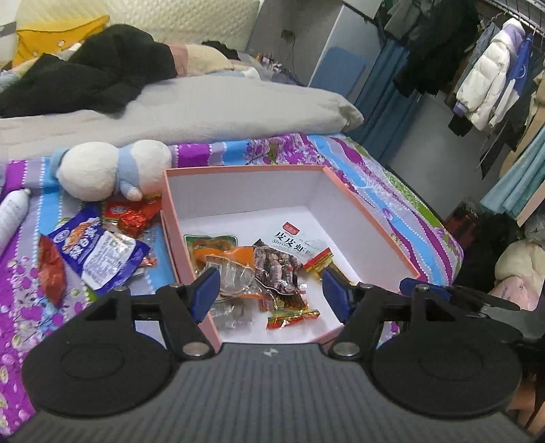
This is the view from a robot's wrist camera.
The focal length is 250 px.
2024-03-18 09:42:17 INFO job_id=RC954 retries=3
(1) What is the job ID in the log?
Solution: The job ID is RC954.
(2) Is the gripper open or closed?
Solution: Open
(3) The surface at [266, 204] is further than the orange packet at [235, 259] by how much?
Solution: Approx. 16 centimeters
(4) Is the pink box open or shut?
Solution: Open
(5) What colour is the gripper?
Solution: The gripper is black.
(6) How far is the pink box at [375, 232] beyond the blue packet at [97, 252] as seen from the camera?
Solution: Approx. 13 centimeters
